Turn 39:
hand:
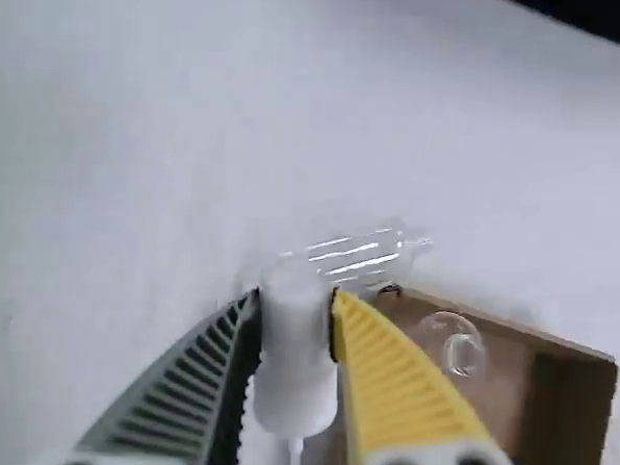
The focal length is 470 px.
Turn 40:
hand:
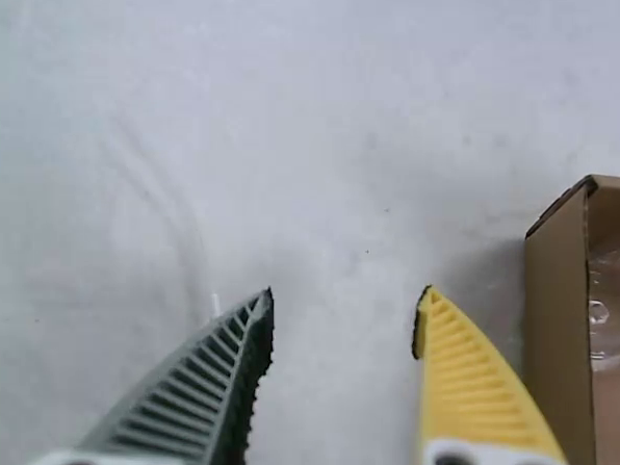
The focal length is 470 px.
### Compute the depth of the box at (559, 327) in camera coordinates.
It's about 15.5 cm away.

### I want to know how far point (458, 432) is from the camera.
8.8 cm or so.

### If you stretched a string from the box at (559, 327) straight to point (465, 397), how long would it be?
I get 7.8 cm.

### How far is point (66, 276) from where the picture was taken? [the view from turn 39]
The depth is 30.6 cm.

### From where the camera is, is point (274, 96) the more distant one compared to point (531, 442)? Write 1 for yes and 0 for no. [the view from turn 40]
1

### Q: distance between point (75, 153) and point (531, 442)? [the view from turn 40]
Around 22.0 cm, point to point.

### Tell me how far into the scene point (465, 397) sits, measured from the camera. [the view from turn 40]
9.5 cm from the camera.

